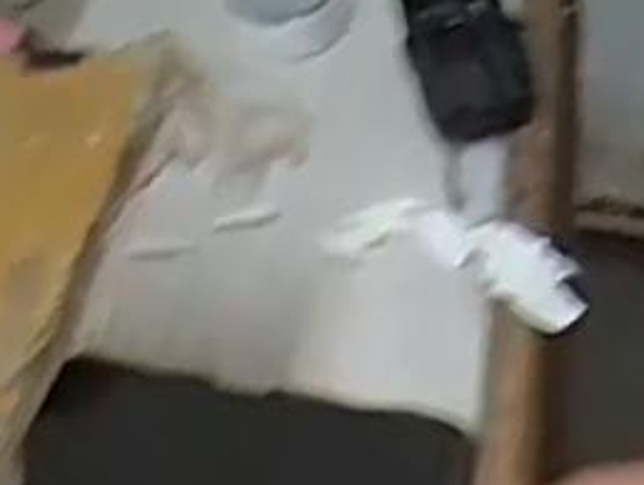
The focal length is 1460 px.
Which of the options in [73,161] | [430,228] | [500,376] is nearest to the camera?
[73,161]

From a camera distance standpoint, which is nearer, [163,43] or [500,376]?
[163,43]

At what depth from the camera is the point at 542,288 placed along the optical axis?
564 mm

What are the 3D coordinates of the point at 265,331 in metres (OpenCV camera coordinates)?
(-0.022, 0.035, 0.576)

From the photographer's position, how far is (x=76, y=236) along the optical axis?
15.68 inches

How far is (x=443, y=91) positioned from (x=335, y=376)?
18.7cm

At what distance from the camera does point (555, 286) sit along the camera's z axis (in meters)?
0.564

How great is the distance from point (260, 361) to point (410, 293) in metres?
0.070

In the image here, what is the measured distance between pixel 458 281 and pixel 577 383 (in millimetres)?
1103

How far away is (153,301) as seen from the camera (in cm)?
60.6

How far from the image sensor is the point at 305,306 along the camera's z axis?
1.928ft

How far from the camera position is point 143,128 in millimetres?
440

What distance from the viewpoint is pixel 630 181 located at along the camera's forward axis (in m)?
1.668

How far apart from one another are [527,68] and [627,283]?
0.970 meters

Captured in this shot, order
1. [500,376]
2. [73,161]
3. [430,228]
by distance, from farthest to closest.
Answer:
[430,228]
[500,376]
[73,161]

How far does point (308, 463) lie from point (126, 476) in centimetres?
8.8

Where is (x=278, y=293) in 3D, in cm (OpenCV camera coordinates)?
(-1.8, 2.1, 59.5)

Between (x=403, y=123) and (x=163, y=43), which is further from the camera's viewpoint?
(x=403, y=123)

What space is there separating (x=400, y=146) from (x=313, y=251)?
7.2 cm

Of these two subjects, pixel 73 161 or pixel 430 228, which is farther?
pixel 430 228

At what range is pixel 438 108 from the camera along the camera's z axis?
2.200ft

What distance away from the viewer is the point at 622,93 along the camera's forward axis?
1.637 metres

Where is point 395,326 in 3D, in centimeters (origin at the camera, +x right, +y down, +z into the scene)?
(2.9, 3.3, 56.9)
